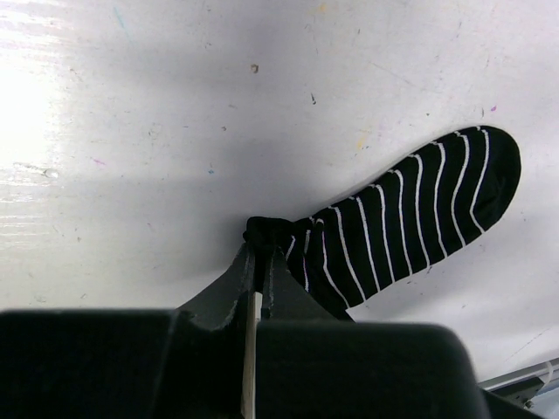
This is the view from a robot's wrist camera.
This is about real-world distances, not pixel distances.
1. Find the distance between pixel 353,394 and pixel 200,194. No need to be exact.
112 mm
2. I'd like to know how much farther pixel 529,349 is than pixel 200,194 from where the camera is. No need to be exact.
247 mm
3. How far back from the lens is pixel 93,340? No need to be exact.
33 mm
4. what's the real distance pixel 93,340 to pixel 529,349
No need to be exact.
482 mm
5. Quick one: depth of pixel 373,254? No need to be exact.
177 mm
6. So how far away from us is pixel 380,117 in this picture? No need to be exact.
145 mm
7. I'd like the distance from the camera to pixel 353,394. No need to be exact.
30 mm
